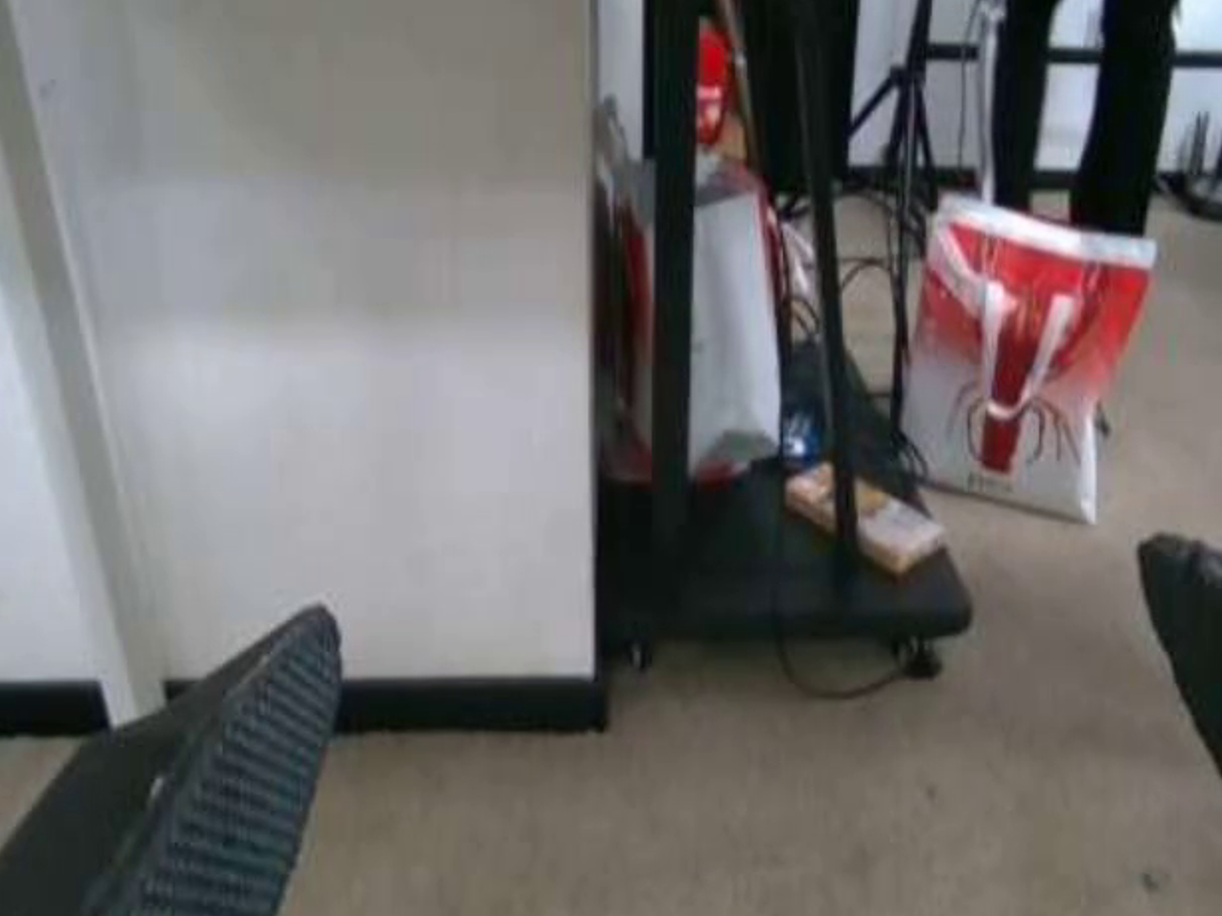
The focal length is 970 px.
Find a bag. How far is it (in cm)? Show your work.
Pixel: (1032, 303)
Opposite edges: (915, 335), (1111, 380)
Apparent size = √((1111 − 915)² + (380 − 335)²) = 201 px
Actual size ≈ 26.0 cm
Depth = focal length × actual size ÷ apparent size = 970 × 26.0 ÷ 201 = 125.5 cm
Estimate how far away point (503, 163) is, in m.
0.81
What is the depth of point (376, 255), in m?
0.83
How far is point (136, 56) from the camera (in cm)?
76.4
